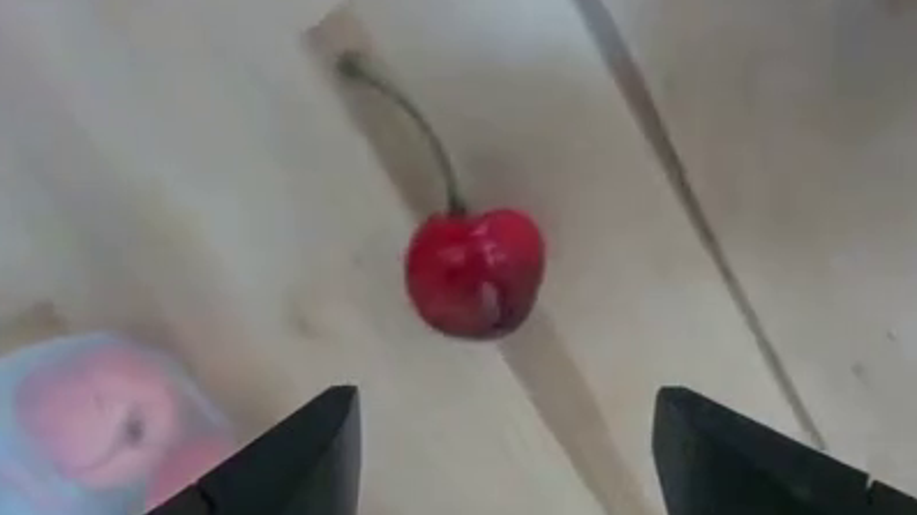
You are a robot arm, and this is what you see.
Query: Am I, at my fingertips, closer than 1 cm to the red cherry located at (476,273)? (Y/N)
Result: N
